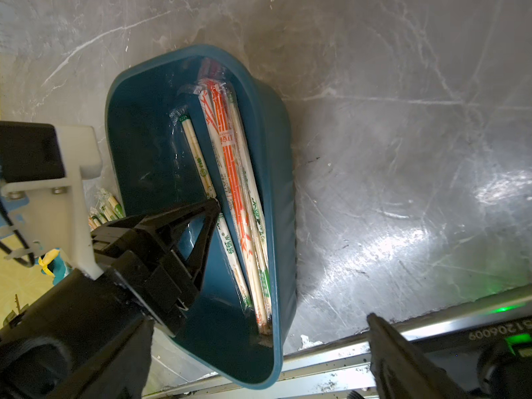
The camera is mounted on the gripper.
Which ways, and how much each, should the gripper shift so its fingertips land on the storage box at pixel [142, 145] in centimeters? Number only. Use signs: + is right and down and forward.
-10, -4, +15
